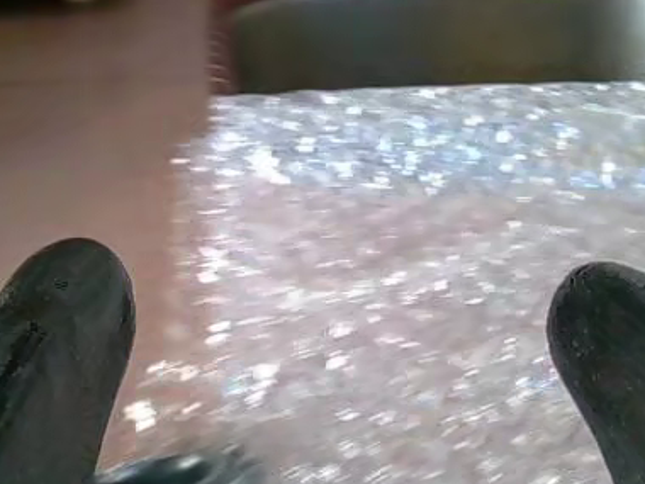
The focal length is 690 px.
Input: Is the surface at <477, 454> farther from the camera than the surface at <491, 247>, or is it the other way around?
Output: The surface at <491, 247>, I'd say.
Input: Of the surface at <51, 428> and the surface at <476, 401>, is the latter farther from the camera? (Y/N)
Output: Y
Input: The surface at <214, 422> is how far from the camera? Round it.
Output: It's 16cm away.
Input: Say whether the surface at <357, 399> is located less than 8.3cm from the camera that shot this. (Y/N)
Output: N
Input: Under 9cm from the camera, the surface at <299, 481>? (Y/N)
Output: N
